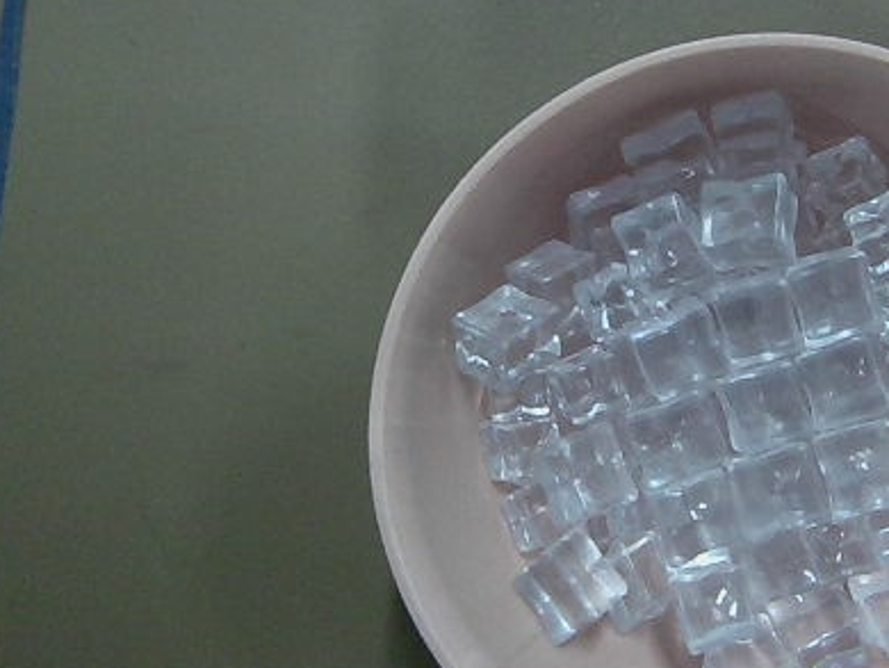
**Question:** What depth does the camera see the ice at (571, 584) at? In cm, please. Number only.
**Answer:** 31.5

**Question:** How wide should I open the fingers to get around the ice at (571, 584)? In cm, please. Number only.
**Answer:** 2.5

